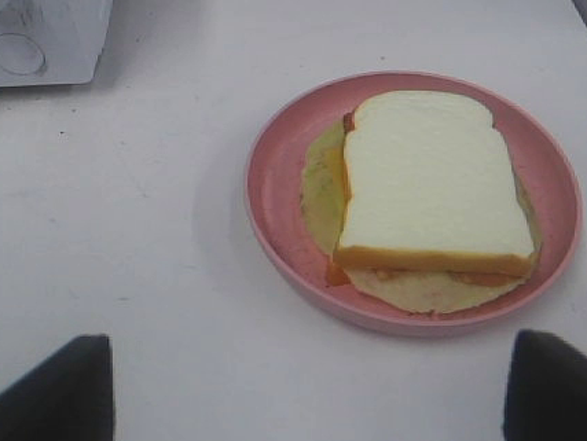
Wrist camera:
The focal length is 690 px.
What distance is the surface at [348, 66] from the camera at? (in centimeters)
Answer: 54.4 centimeters.
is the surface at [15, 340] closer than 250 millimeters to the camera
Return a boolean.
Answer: False
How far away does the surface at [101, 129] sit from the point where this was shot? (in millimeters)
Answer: 504 millimeters.
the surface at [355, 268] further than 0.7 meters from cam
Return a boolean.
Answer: False
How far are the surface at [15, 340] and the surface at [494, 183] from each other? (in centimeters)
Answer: 28.9 centimeters.
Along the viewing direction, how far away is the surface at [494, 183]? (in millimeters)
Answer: 399 millimeters.
